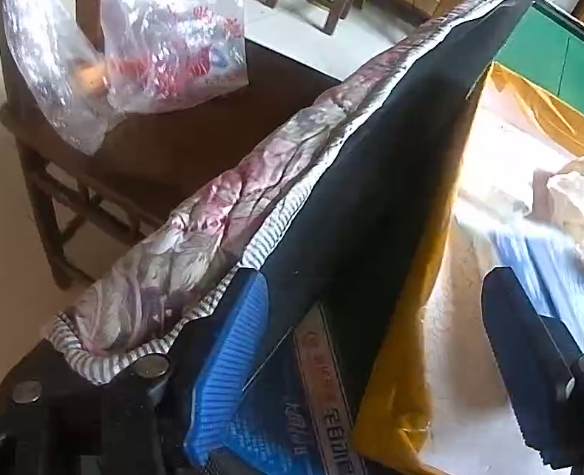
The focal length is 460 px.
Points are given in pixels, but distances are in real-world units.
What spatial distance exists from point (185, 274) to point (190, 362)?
0.100m

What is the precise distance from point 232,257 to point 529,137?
0.786 feet

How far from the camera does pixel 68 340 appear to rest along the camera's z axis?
0.155m

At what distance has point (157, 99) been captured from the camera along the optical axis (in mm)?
560

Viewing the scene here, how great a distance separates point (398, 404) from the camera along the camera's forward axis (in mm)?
144

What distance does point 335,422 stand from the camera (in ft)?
0.578

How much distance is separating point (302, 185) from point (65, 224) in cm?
77.8

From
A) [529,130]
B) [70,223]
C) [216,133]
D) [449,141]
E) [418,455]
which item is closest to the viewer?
[418,455]

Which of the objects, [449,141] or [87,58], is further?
[87,58]

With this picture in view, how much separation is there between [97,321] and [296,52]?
66.09 inches

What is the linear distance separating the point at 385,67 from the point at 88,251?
2.569 feet

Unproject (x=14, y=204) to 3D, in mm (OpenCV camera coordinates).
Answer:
(-685, -48, 970)

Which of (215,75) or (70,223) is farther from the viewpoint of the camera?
(70,223)

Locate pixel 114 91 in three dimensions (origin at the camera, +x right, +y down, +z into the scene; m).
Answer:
(-0.242, -0.182, 0.556)

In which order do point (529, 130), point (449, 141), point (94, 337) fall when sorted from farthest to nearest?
point (529, 130)
point (449, 141)
point (94, 337)

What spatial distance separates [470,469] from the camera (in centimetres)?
16.8

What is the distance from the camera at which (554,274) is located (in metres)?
0.222

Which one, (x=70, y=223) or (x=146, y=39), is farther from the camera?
(x=70, y=223)

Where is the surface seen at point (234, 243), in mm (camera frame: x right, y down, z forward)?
(-25, 3, 196)

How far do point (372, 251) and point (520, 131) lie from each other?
0.166 meters

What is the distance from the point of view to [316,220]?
0.724 feet

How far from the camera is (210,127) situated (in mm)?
606

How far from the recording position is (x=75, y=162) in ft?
1.740
